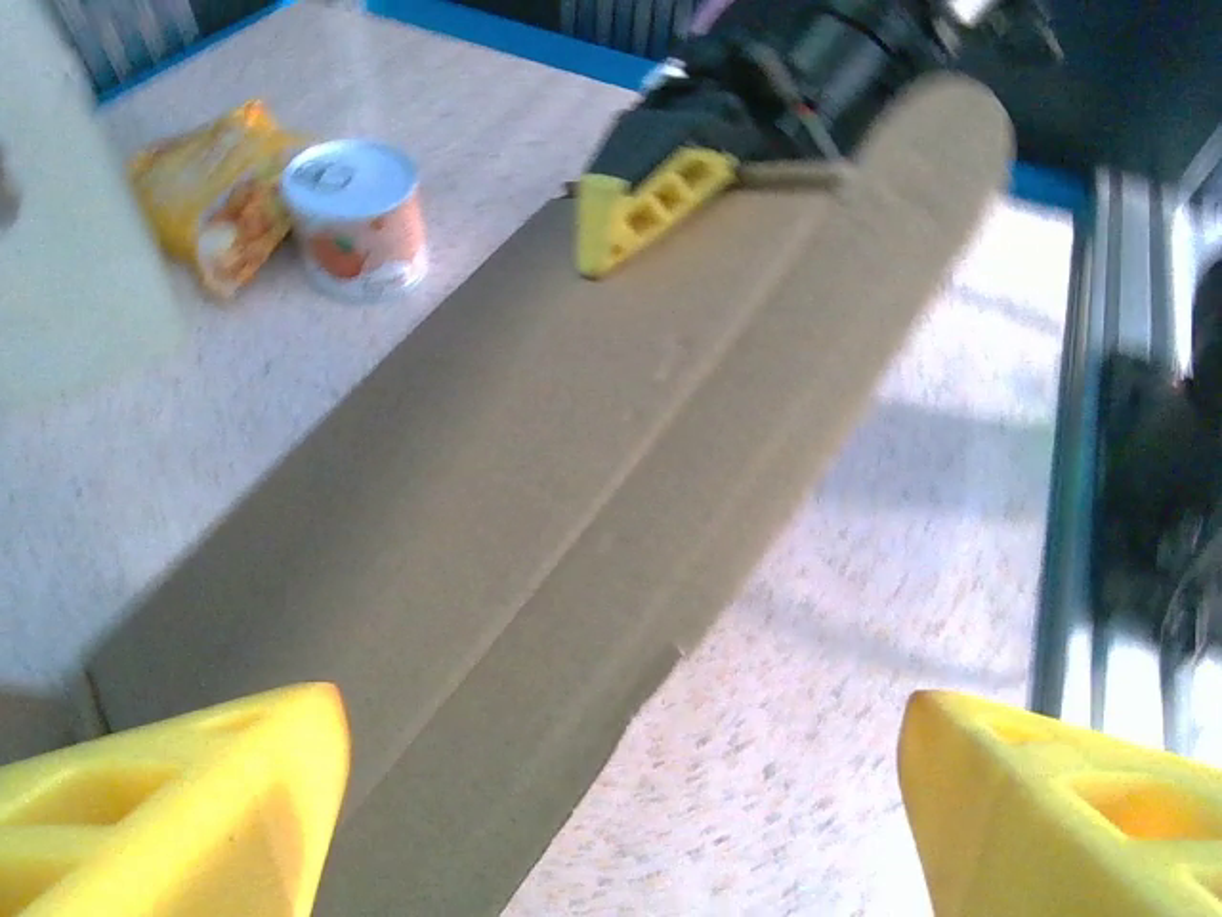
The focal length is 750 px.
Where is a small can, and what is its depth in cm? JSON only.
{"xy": [350, 191], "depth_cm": 41.5}
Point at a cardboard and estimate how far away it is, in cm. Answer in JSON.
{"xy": [690, 367], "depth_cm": 20.8}
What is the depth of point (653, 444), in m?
0.20
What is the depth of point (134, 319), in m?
0.39
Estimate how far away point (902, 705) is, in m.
0.32
